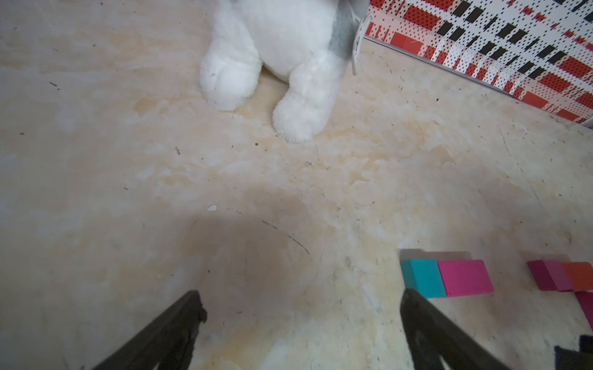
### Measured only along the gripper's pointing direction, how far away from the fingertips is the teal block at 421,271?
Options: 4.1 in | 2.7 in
2.7 in

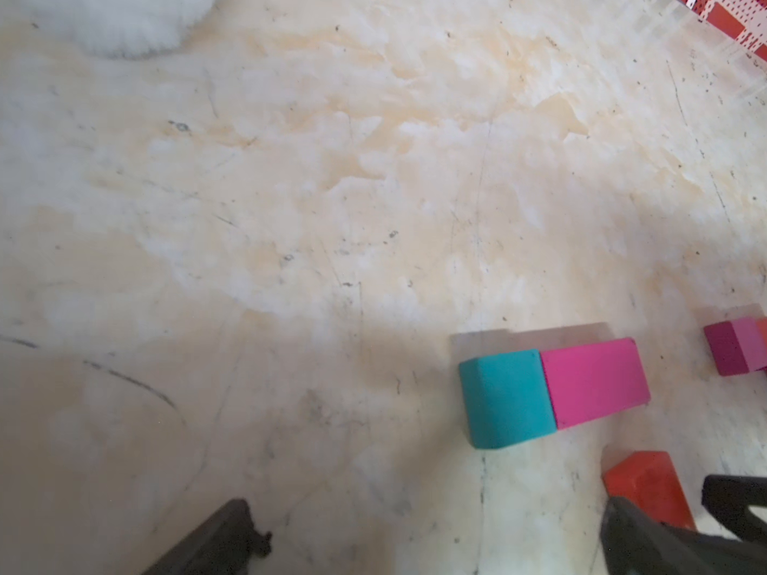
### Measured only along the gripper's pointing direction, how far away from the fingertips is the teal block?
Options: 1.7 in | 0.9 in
1.7 in

